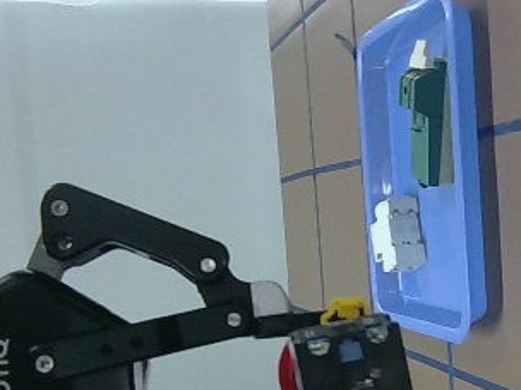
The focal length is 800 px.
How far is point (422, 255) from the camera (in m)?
0.873
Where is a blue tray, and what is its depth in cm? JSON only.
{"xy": [437, 298], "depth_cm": 85.5}
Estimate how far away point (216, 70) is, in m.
2.034
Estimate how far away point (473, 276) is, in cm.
72.6
